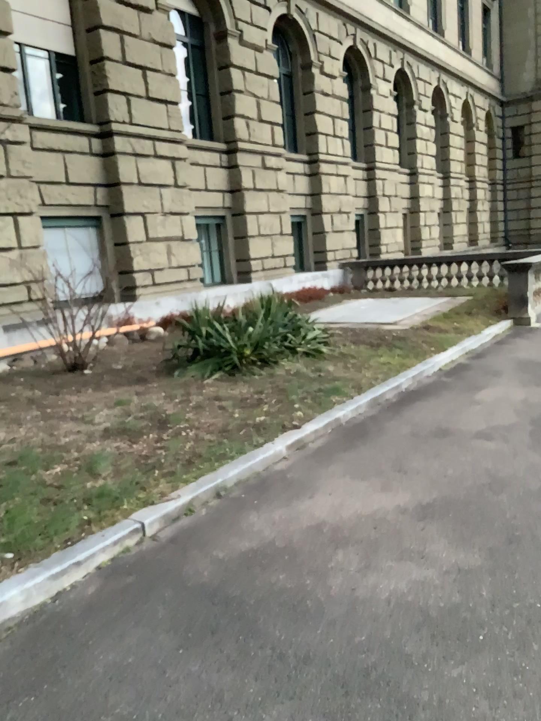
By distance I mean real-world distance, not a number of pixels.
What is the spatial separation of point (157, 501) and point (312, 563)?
1.08 meters

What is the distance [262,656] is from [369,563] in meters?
0.82

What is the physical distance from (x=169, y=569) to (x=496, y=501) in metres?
1.90

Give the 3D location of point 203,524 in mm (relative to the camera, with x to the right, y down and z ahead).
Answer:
(-379, 978, 3439)

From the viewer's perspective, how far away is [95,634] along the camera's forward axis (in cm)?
253

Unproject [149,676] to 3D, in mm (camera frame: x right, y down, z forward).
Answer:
(-449, 1211, 2256)

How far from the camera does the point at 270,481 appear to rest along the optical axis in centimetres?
402

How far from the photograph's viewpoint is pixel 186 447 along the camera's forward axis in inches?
174

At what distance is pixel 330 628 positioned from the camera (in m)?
2.47

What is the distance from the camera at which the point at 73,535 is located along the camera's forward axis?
10.5ft

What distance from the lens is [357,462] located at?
4301 mm

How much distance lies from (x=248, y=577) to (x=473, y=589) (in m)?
1.03

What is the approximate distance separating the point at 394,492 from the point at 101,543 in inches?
69.1

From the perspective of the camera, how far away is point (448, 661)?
88.5 inches

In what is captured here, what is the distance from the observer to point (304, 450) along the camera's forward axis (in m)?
4.60

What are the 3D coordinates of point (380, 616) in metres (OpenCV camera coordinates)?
(0.47, 1.11, 2.53)

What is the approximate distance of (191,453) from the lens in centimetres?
433
